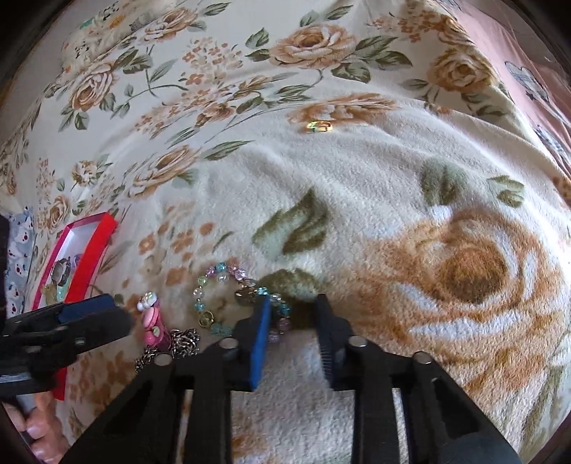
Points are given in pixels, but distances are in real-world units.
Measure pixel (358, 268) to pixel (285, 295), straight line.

4.3 centimeters

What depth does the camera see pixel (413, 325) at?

8.9 centimeters

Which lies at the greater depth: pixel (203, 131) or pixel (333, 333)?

Pixel (203, 131)

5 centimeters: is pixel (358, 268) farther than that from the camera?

Yes

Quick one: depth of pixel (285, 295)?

12.1 centimeters

